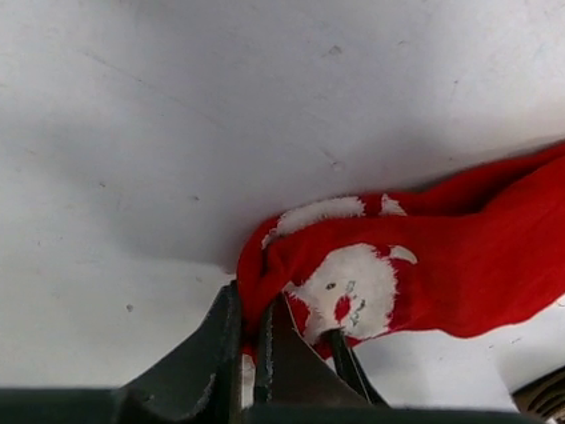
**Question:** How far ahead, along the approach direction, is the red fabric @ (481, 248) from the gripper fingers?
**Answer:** 1.6 cm

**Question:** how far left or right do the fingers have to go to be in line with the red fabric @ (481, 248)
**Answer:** 6.6 cm to the right

